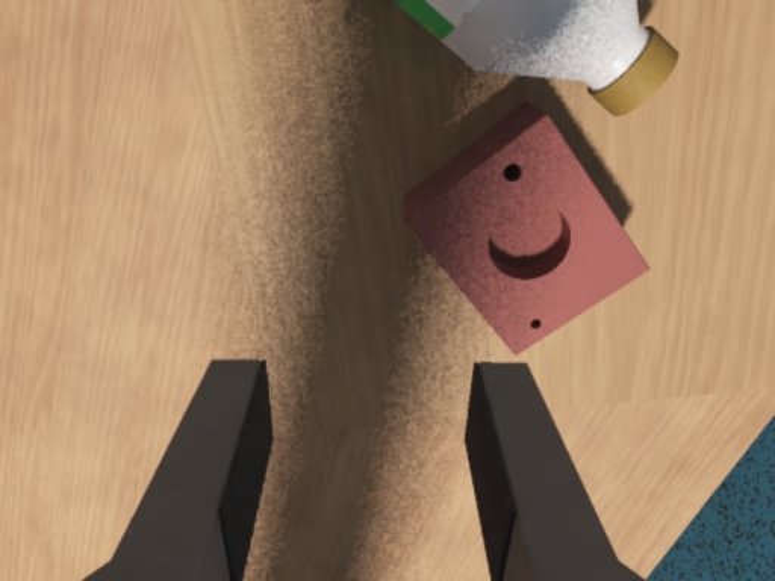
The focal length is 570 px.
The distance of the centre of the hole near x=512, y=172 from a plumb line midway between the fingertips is 0.05 m.
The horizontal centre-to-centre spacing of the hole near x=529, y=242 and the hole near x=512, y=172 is 0.03 m.
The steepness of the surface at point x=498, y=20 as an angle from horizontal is 36 degrees.
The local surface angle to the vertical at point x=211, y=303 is 90 degrees.
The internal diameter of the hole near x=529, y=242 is 0.03 m.
